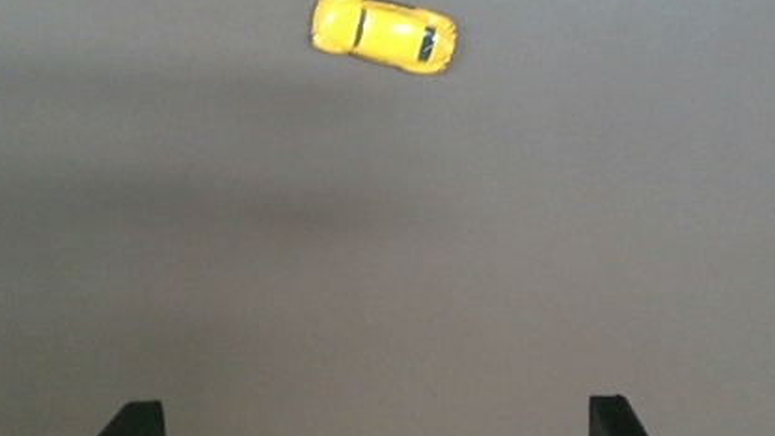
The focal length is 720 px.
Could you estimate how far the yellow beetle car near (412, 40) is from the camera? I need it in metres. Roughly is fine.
I'd say 0.52 metres.
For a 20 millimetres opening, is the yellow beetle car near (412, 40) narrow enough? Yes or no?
No
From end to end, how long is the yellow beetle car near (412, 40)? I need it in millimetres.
Estimated 104 millimetres.
